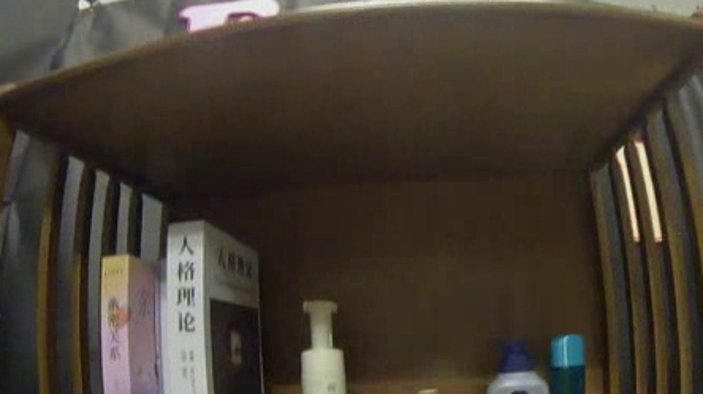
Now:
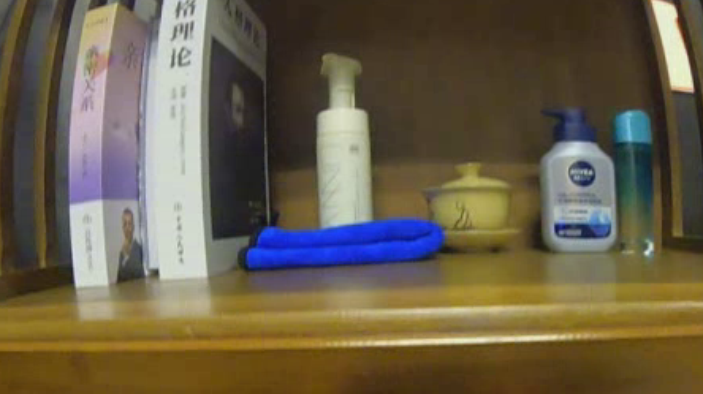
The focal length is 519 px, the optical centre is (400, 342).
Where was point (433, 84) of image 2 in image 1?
[402, 305]
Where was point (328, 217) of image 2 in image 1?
out of view
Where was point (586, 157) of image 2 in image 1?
[524, 386]
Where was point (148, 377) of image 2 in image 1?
out of view
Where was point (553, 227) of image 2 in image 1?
out of view
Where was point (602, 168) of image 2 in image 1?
out of view
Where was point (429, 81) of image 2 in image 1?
[399, 302]
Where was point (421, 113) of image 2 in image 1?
[392, 332]
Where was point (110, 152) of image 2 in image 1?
out of view
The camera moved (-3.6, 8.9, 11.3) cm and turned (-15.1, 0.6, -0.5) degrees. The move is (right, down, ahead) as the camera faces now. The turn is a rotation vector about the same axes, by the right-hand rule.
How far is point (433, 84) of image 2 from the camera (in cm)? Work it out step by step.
In image 1: (402, 305)
Lens distortion: too large to triangulate
Depth by eye ≈ 45.7 cm
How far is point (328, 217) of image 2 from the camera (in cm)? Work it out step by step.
In image 1: out of view, so can't triangulate
Depth by eye ≈ 39.2 cm
